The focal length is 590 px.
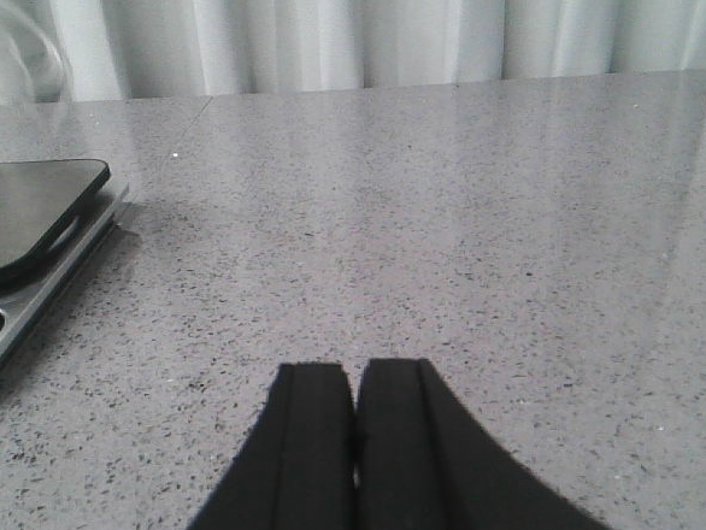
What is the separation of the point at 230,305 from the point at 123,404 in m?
0.072

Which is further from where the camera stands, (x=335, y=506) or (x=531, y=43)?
(x=531, y=43)

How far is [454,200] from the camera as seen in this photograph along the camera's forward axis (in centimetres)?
38.5

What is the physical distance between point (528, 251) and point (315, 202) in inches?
5.55

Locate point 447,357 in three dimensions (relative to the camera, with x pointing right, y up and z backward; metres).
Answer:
(0.039, -0.038, -0.248)

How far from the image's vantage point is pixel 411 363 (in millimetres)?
104

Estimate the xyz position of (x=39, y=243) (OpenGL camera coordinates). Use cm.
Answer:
(-14.6, 1.0, -27.5)

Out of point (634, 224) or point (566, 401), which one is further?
point (634, 224)

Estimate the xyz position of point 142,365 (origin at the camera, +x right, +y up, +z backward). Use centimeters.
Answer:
(-8.8, -4.2, -25.0)

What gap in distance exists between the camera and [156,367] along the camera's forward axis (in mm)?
249

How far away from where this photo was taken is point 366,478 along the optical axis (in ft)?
0.258

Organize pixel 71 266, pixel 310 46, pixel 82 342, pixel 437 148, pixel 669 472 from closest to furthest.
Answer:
pixel 669 472 < pixel 82 342 < pixel 71 266 < pixel 437 148 < pixel 310 46

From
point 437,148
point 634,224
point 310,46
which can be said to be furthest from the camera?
point 310,46

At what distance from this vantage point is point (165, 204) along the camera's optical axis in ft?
1.304

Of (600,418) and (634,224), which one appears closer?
(600,418)

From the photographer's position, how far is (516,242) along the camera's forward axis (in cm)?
33.1

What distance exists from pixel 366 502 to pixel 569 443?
0.502 ft

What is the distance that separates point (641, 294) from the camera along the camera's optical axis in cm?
28.3

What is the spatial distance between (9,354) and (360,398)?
205 mm

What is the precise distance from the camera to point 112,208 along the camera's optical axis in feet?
1.141

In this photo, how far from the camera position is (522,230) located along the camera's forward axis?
0.344 m

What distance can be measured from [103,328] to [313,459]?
22.4cm

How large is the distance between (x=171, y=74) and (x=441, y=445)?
2.284ft
